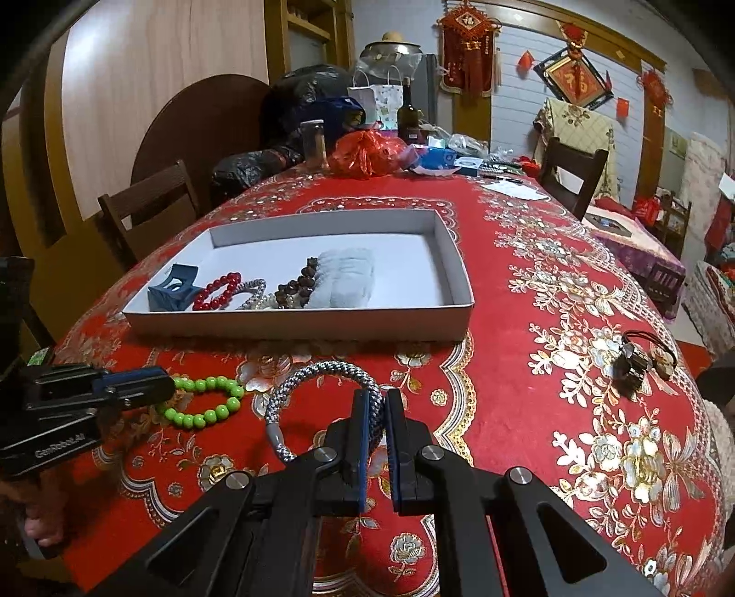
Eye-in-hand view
(1) From where this photo was taken, how far away is pixel column 240, row 342?
Options: 8.7 inches | 23.5 inches | 38.8 inches | 14.3 inches
Solution: 8.7 inches
(2) Between pixel column 330, row 338 and pixel column 329, row 121, which is at greater depth?
Options: pixel column 329, row 121 | pixel column 330, row 338
Solution: pixel column 329, row 121
(3) what depth is pixel column 169, row 417 at
Options: 27.4 inches | 13.1 inches | 6.2 inches | 3.0 inches
Solution: 6.2 inches
(4) Give me the difference in range between pixel column 245, row 140 and pixel column 425, row 522, the first being farther.
Options: 27.2 inches | 83.5 inches | 57.5 inches | 39.6 inches
Solution: 39.6 inches
(5) What depth would a depth sensor at the camera report for pixel column 307, row 469?
Options: 6.0 inches | 2.8 inches
Solution: 2.8 inches
(6) What is the distance between pixel column 329, row 121 and pixel column 169, row 417, measured point to point?
Options: 86.0 inches | 56.2 inches | 36.7 inches | 131.8 inches
Solution: 36.7 inches
